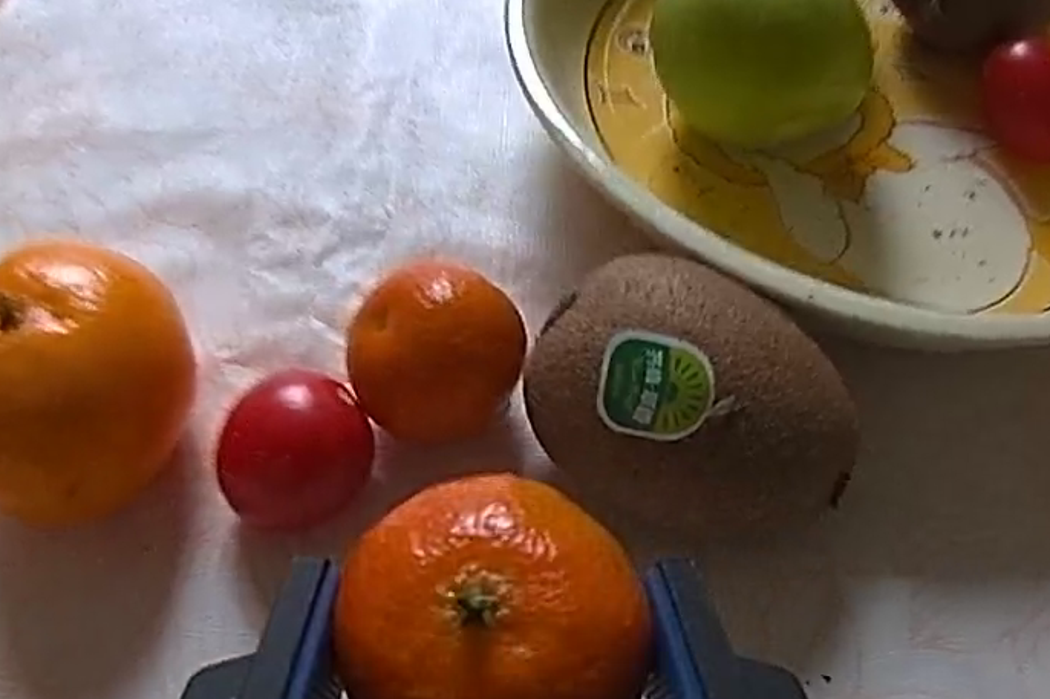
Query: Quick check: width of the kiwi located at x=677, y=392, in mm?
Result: 63 millimetres or so.
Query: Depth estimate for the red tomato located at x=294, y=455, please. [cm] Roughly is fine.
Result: Maybe 18 centimetres.
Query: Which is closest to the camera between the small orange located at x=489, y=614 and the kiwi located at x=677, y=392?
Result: Going with the small orange.
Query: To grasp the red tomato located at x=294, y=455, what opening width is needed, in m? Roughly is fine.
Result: I'd say 0.03 metres.
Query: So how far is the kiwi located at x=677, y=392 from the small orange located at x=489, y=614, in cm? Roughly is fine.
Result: They're about 7 centimetres apart.
